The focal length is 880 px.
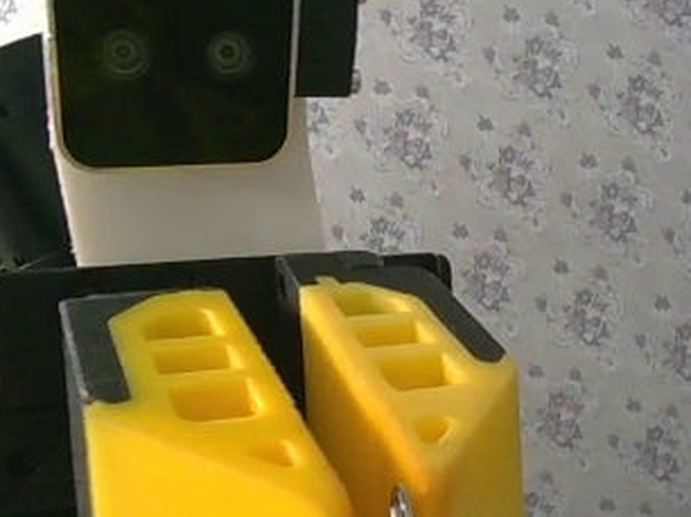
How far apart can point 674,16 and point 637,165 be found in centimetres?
11.9

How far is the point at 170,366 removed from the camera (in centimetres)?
12.7

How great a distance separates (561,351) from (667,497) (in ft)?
0.508

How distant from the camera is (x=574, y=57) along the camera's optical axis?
69.1 centimetres

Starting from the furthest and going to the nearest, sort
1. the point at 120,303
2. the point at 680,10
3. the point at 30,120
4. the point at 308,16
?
the point at 680,10, the point at 30,120, the point at 308,16, the point at 120,303

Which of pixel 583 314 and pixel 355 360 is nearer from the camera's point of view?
pixel 355 360

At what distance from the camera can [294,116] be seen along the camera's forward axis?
17.8cm

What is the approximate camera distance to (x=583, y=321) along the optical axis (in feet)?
2.311

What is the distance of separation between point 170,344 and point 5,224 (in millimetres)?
119

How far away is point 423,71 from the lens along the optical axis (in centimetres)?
70.0

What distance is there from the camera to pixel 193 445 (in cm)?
10.4

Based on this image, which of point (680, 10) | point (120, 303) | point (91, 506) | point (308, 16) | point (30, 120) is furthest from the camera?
point (680, 10)

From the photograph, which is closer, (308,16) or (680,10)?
(308,16)

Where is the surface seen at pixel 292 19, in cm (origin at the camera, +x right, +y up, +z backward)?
(-1.0, 4.5, -16.8)

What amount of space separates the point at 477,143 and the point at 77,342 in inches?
23.59

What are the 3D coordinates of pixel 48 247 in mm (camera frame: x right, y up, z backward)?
(-74, 3, -227)

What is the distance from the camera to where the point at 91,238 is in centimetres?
17.1

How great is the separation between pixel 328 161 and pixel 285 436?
24.04 inches

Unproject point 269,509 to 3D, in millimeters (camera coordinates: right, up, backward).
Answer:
(-8, -28, -99)

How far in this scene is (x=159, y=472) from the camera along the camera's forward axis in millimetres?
104

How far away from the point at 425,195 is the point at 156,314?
0.577m

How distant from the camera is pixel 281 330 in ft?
0.557

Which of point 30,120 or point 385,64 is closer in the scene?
point 30,120
